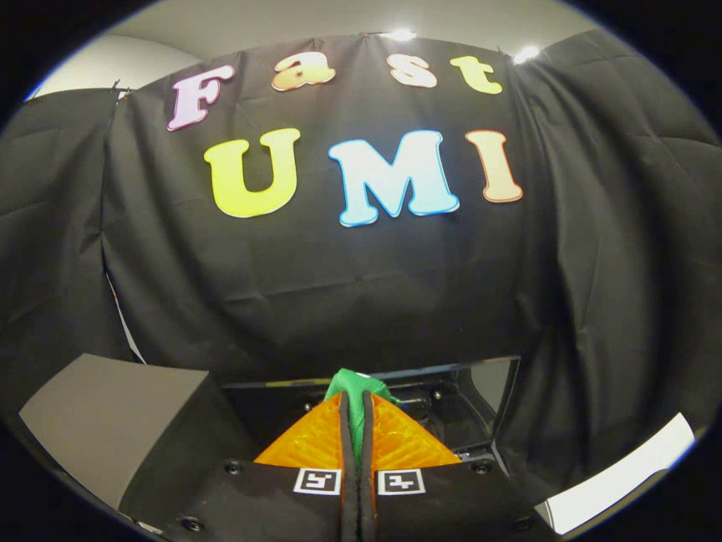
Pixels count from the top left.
Query: What's the camera depth reading for the small black-and-white square marker at 317,482 in cm? Return JSON.
Result: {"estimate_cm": 5.4}
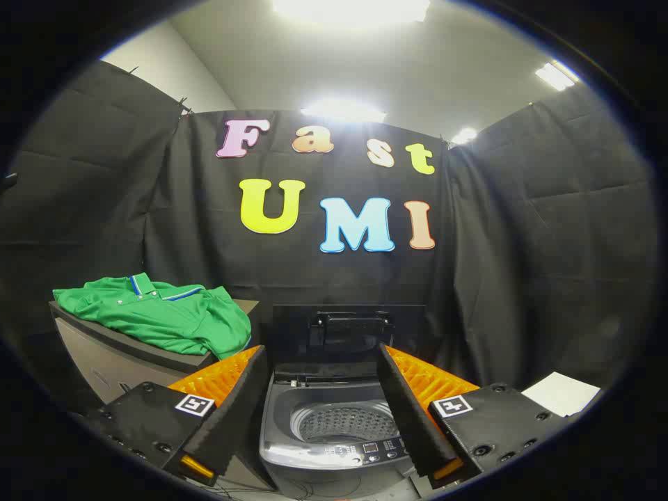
Query: What's the camera depth reading for the perforated drum at 344,421 in cm? Return JSON.
Result: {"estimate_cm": 44.0}
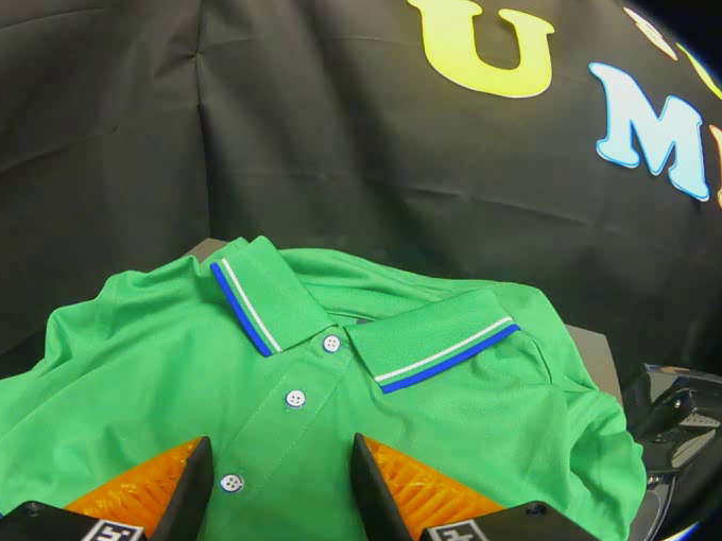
Query: What's the camera depth reading for the black cloth wall at 49,125 in cm? Return JSON.
Result: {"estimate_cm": 33.4}
